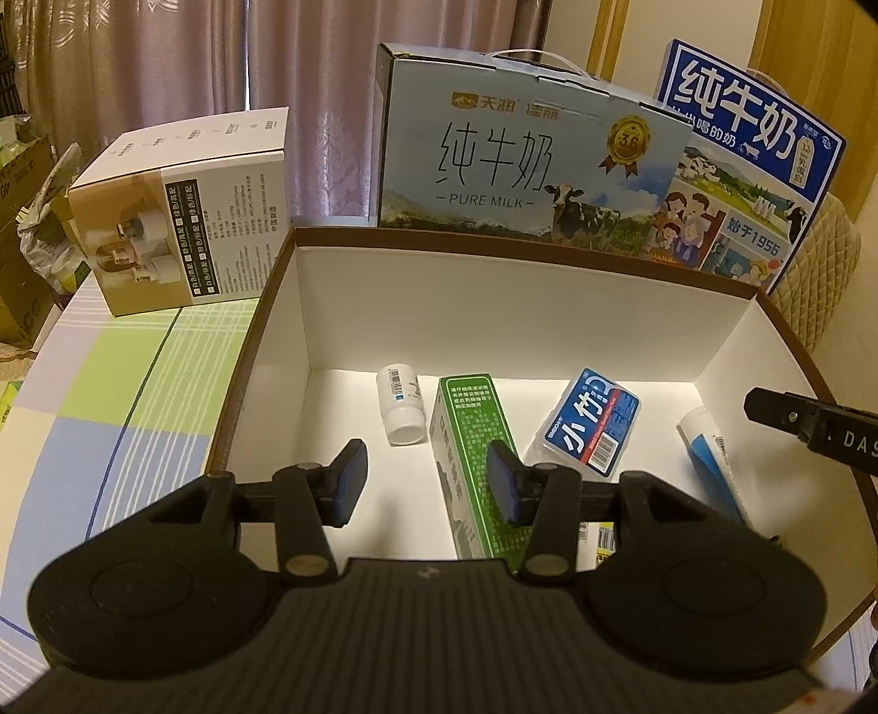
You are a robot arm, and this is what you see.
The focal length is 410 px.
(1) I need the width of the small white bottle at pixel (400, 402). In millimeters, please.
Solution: 27 mm
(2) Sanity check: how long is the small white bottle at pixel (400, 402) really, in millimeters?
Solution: Looks like 52 mm.
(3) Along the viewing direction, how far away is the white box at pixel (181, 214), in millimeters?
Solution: Estimated at 253 mm.
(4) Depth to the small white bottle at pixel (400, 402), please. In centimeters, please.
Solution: 24.8 cm.
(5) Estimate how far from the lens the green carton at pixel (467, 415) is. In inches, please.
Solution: 8.2 in, roughly.
